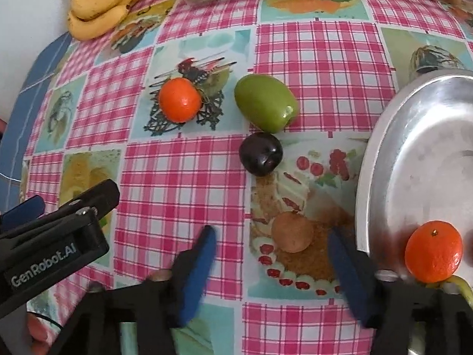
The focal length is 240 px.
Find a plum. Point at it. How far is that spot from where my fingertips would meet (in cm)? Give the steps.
Where the fingertips would meet: at (272, 235), depth ≈ 12.9 cm
Plum: at (261, 153), depth ≈ 15.3 cm
Forward = object depth − fingertip depth = 15.3 − 12.9 = 2.4 cm
Right of the fingertips ≈ -0.7 cm
Down from the fingertips ≈ -4.8 cm
Distance = √(forward² + right² + down²) = √(2.4² + (-0.7)² + (-4.8)²) = 5.4 cm
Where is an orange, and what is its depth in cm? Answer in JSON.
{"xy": [179, 99], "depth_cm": 16.6}
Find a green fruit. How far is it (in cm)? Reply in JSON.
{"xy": [266, 103], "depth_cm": 15.1}
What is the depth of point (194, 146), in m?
0.186
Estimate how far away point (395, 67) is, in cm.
17.8
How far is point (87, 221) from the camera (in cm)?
7.3
